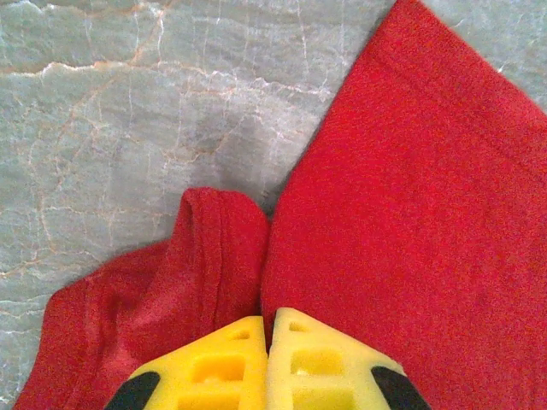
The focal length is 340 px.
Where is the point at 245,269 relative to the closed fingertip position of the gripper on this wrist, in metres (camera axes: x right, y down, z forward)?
(-0.010, -0.011, 0.034)

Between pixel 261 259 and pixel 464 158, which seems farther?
pixel 464 158

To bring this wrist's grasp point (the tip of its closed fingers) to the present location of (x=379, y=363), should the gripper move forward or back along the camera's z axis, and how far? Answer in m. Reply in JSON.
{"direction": "back", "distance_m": 0.030}

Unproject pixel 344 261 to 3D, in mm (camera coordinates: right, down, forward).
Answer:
(33, 25, 147)

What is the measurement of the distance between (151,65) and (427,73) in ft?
0.379

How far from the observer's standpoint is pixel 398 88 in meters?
0.144

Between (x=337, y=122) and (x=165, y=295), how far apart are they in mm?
100

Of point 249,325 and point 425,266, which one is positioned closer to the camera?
point 249,325

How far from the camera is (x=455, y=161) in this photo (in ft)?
0.501

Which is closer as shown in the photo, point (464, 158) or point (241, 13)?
point (241, 13)

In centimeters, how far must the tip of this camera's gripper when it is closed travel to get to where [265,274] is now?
3.8

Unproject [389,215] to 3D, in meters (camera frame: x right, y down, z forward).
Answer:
(0.054, 0.004, 0.150)

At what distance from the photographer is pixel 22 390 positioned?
140 mm

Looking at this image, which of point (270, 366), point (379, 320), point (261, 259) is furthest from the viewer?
point (379, 320)

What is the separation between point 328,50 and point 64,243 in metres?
0.138

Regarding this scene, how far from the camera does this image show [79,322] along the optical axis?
0.136 m

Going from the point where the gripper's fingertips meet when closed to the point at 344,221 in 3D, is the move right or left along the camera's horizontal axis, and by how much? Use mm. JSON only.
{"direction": "right", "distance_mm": 32}

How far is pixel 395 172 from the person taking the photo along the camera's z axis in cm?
14.9

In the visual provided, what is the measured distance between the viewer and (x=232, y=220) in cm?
13.2

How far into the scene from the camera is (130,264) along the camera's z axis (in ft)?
0.464

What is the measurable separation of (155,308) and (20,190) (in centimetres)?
7.3

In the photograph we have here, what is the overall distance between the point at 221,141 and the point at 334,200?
54mm

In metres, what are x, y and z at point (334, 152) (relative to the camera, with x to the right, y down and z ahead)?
(0.028, -0.023, 0.145)

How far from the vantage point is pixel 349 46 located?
14.1 centimetres

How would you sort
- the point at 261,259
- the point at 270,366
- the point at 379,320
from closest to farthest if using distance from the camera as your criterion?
the point at 270,366 → the point at 261,259 → the point at 379,320

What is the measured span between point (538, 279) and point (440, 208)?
0.066 meters

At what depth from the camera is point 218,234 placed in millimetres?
128
